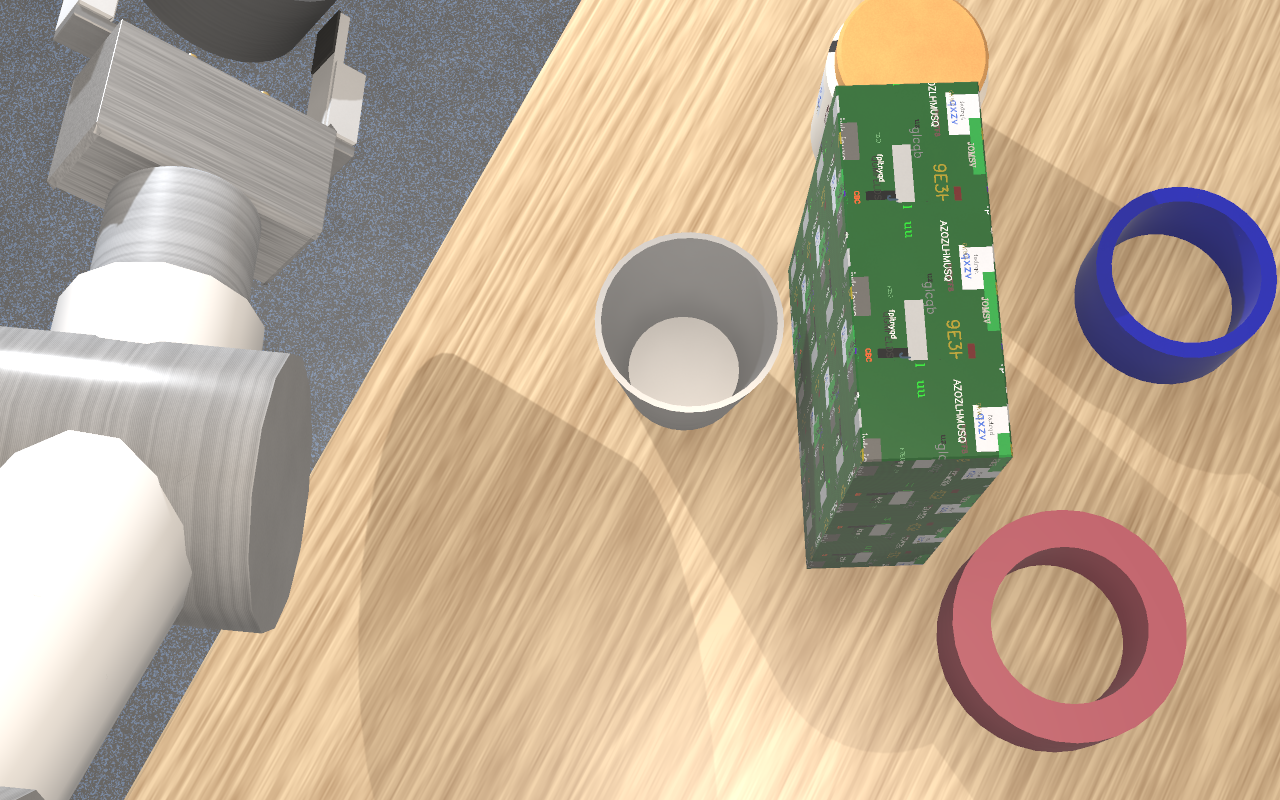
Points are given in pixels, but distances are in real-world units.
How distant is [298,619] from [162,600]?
0.337 metres

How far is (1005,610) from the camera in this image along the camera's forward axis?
0.962 metres

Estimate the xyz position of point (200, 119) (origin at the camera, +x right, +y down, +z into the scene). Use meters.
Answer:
(-0.177, -0.113, 0.762)

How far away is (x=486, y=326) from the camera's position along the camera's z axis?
1.000 metres

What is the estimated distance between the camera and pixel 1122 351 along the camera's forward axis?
97.4 cm

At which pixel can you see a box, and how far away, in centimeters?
(896, 326), 75.9 centimeters

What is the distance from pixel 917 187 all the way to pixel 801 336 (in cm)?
18.9

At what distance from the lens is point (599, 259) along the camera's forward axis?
101.0 centimetres

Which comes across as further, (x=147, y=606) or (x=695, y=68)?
(x=695, y=68)

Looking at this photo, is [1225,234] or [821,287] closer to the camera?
[821,287]

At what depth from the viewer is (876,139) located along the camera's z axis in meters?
0.781

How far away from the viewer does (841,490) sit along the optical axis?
32.00 inches

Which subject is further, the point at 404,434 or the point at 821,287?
the point at 404,434

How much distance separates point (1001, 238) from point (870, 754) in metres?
0.284

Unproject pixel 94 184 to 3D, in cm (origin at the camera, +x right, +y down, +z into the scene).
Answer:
(-21.6, -8.5, 75.1)

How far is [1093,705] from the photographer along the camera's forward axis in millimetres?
902

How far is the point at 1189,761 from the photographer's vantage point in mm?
943

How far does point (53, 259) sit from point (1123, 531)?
1287 mm
